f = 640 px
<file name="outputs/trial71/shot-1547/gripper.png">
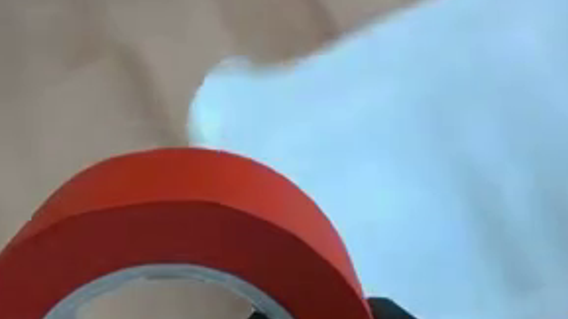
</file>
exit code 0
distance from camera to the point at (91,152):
0.315 metres
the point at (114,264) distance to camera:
0.088 metres
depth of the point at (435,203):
0.305 metres
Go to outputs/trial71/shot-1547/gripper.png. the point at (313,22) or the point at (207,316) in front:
The point at (207,316)
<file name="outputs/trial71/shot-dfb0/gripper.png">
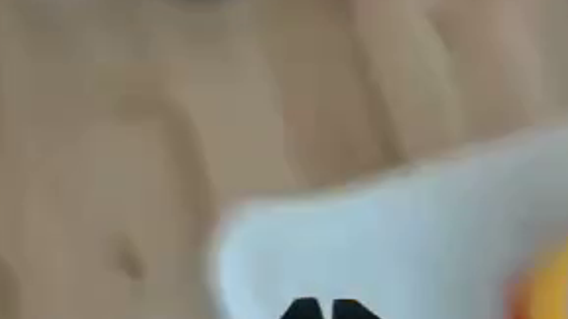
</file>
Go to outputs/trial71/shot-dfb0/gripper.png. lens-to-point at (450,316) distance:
0.294 metres
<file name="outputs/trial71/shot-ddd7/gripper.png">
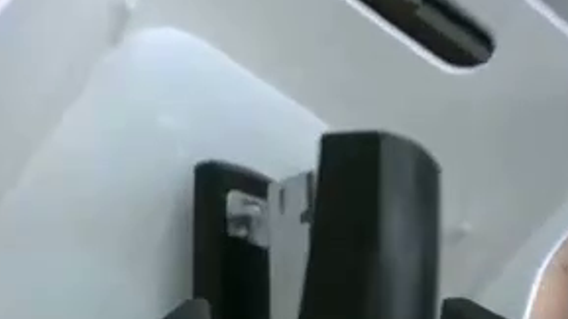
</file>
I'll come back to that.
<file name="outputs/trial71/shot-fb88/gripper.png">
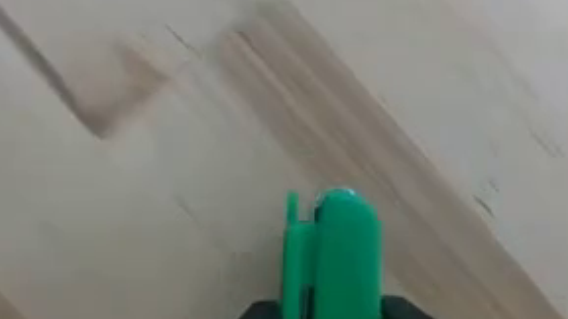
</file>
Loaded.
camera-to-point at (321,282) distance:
0.099 metres
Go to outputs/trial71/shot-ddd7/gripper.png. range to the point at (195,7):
0.204 metres
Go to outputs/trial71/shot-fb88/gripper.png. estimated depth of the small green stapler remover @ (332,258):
0.100 metres
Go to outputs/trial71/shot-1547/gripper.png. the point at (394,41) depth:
0.285 metres
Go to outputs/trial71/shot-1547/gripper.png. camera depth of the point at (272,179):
0.103 metres
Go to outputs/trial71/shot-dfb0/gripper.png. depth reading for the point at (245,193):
0.317 metres
